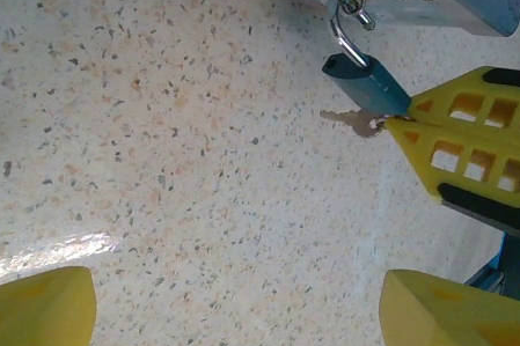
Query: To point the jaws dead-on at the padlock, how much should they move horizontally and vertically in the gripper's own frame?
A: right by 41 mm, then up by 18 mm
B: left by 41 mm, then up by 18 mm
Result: A
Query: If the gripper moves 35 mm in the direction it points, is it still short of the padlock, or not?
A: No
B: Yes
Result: B
